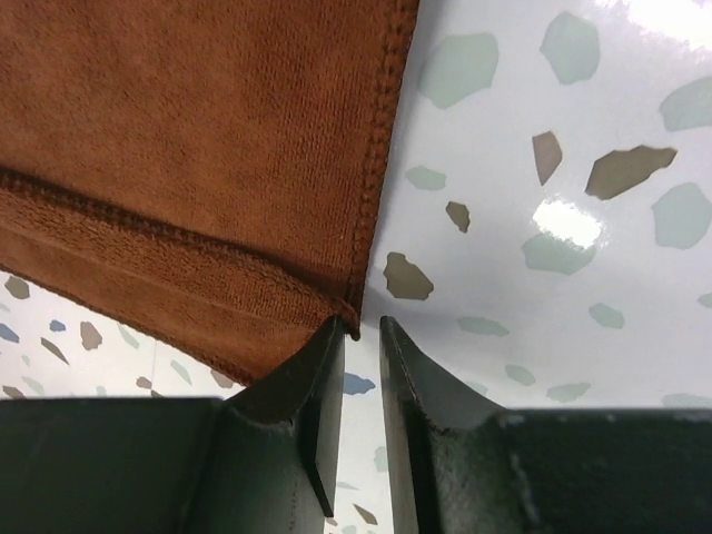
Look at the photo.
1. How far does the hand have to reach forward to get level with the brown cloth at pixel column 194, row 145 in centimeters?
3.0
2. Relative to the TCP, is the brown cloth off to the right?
no
